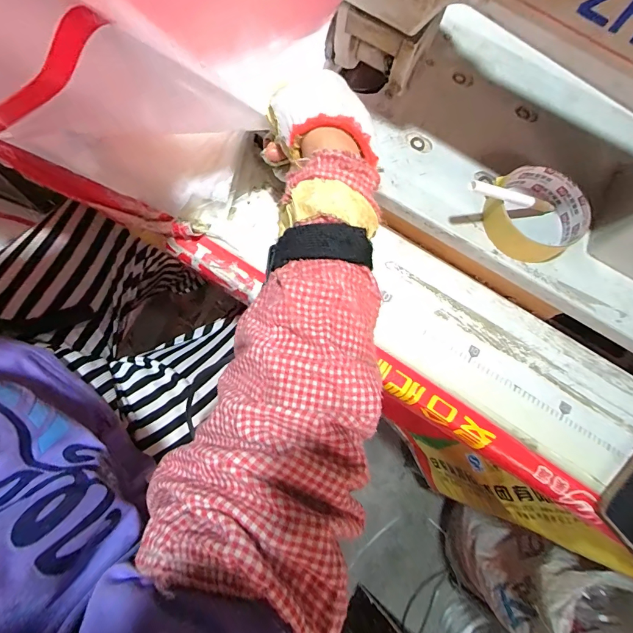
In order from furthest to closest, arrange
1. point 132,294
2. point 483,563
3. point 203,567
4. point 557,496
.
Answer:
point 483,563, point 132,294, point 557,496, point 203,567

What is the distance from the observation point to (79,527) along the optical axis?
6.86 inches

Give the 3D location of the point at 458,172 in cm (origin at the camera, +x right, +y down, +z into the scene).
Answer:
(13.5, -13.7, 35.2)

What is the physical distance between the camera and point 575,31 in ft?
0.726

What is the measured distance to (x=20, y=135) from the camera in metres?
0.315

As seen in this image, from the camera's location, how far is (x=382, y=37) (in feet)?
0.983

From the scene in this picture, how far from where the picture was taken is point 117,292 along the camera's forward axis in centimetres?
49.9

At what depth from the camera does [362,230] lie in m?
0.221

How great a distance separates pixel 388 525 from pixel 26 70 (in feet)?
3.611

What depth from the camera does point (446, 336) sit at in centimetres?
36.4

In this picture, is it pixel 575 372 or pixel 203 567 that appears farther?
pixel 575 372

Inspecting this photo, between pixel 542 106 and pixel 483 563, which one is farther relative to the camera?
pixel 483 563

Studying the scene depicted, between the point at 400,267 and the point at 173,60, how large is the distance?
254mm

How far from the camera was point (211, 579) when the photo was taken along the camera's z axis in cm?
14.9

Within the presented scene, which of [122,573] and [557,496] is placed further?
[557,496]

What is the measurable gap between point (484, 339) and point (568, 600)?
35.9 centimetres

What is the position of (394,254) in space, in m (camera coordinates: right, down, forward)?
(0.081, -0.064, 0.381)

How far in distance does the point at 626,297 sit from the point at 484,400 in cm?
15.5

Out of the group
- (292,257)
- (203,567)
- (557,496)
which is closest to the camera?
(203,567)

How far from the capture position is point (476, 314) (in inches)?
14.75

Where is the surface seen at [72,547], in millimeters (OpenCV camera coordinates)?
(-109, 103, 166)

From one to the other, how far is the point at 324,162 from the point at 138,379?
33.7 cm

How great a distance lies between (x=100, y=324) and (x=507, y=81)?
0.556m
